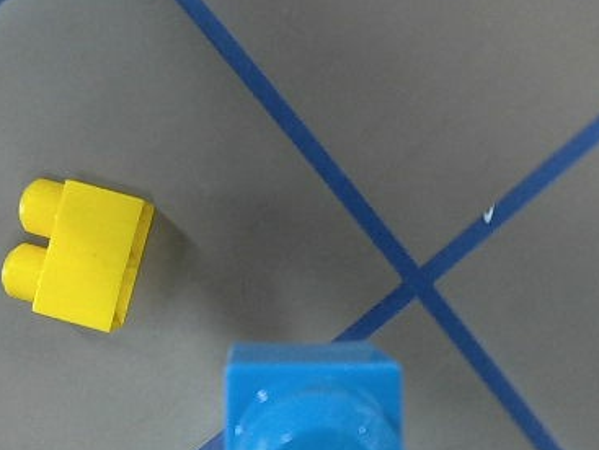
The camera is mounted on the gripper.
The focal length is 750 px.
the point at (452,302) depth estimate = 39.0 cm
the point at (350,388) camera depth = 14.3 cm
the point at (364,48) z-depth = 39.4 cm
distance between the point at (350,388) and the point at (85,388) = 27.0 cm
